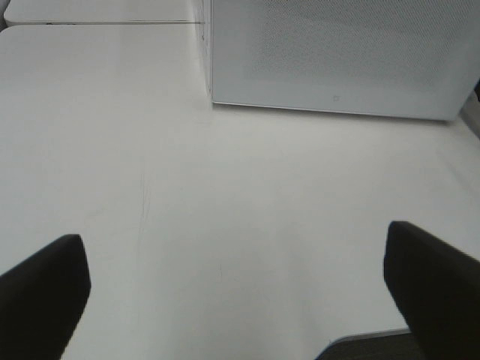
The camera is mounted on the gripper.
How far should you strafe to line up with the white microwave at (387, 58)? 19.8 centimeters right
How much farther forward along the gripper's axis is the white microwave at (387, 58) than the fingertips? 39.4 centimeters
